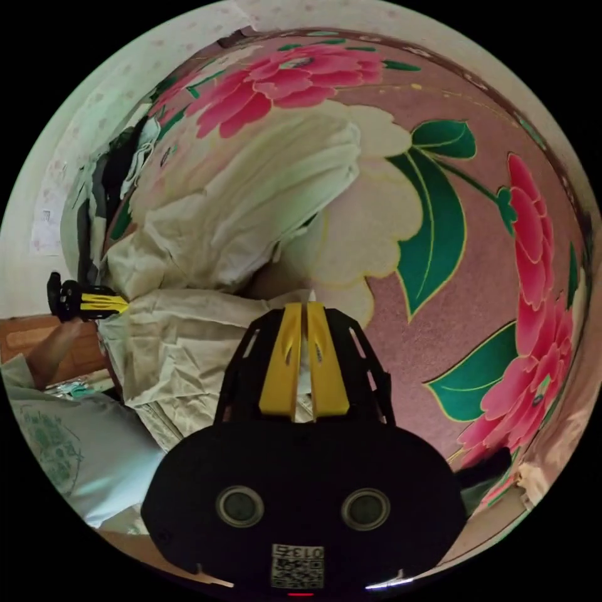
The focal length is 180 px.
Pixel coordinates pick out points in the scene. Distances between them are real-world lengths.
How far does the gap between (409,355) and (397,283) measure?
0.097 m

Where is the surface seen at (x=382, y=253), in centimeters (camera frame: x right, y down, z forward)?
(10.3, -6.7, 20.5)

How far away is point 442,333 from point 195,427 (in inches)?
18.69

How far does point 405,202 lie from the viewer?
0.628 feet

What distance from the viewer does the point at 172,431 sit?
0.967 feet

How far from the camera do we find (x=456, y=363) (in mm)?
187

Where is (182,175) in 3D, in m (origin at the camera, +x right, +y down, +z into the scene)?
(-0.272, -0.297, 0.278)

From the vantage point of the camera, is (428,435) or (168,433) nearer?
(428,435)

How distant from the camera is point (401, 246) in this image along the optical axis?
7.82 inches

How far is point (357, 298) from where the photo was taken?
0.216 m

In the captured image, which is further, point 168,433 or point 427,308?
point 168,433

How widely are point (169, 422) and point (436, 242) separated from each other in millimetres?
624

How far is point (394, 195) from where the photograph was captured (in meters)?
0.194

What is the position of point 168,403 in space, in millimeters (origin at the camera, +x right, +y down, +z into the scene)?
(-288, 210, 282)

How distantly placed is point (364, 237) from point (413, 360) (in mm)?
177

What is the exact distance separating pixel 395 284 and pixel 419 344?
8.8 cm

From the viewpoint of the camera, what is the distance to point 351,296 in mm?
218

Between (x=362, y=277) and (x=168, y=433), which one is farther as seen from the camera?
(x=168, y=433)

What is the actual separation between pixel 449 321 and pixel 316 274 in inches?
7.65

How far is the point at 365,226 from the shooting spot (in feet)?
0.680

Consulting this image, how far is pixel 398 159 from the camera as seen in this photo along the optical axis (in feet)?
0.609
